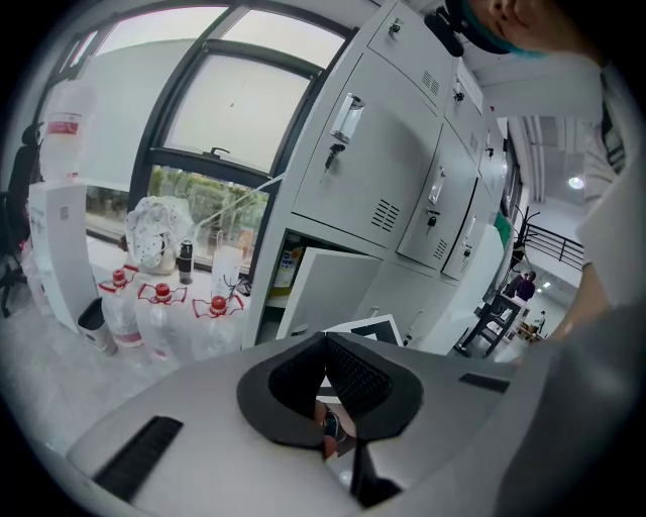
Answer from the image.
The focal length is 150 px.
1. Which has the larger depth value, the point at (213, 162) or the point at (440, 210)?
point at (213, 162)
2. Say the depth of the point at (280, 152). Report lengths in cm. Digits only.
77.1
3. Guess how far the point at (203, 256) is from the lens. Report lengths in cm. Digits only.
91.8
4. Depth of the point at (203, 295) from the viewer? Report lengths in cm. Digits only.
67.8
